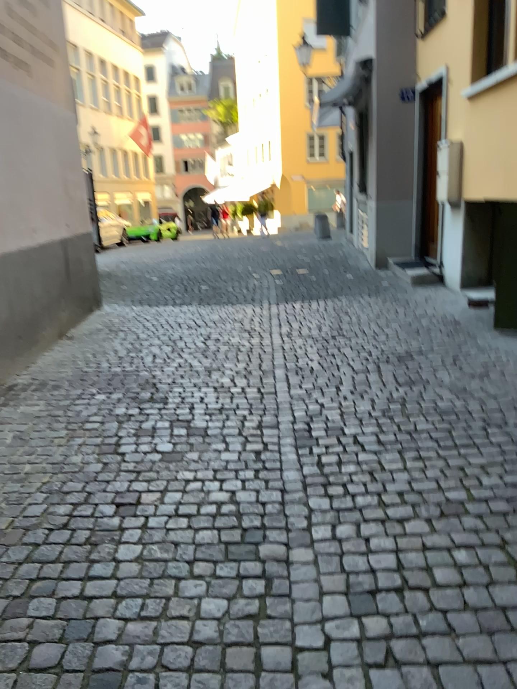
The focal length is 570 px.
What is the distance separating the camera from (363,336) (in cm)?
466

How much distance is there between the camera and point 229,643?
1658 mm

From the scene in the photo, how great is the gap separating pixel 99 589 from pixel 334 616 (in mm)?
776

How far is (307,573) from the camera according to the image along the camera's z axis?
1.94 metres

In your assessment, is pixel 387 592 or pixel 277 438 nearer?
pixel 387 592

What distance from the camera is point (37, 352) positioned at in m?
4.73

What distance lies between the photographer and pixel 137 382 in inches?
153

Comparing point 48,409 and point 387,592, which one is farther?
point 48,409

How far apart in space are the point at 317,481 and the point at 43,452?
141 cm

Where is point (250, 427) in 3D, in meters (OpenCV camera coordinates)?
(-0.04, 0.50, 3.12)

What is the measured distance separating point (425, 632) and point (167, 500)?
3.87ft

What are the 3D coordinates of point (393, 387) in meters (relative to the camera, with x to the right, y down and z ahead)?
(0.83, 0.31, 3.51)

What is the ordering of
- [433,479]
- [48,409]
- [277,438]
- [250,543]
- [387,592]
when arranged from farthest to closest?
1. [48,409]
2. [277,438]
3. [433,479]
4. [250,543]
5. [387,592]

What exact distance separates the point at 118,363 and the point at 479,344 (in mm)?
2675

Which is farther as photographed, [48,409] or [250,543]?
[48,409]

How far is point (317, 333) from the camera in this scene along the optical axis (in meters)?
4.86

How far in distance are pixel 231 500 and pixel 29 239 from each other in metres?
3.34

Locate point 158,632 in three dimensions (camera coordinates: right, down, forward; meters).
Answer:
(-0.29, 0.88, 1.71)

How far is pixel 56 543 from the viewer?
2.15 meters

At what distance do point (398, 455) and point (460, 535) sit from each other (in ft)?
2.13

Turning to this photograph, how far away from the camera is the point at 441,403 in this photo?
3.19 meters

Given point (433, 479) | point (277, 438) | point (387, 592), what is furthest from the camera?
point (277, 438)

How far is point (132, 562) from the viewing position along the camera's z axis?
204cm
